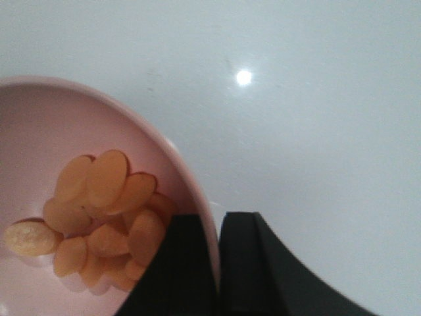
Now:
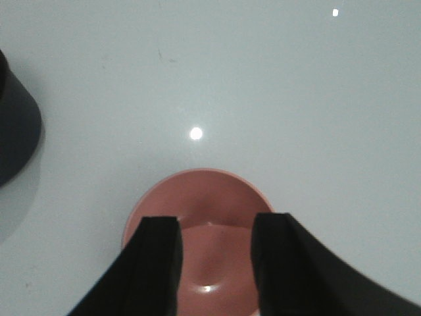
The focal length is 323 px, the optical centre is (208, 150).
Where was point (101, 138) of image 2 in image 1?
hidden
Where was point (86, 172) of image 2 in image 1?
hidden
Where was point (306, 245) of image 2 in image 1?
on the gripper
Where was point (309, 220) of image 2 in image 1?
out of view
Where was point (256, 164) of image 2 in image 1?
[412, 262]
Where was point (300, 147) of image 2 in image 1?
out of view
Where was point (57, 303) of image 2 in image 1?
out of view
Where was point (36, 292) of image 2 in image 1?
out of view
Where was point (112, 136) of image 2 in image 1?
hidden
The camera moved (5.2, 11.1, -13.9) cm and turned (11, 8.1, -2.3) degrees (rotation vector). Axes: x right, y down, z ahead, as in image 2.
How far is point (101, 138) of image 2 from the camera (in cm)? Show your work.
In image 1: hidden, so can't triangulate
Depth ~ 38.3 cm
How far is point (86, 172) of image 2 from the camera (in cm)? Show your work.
In image 1: hidden, so can't triangulate
Depth ~ 36.3 cm
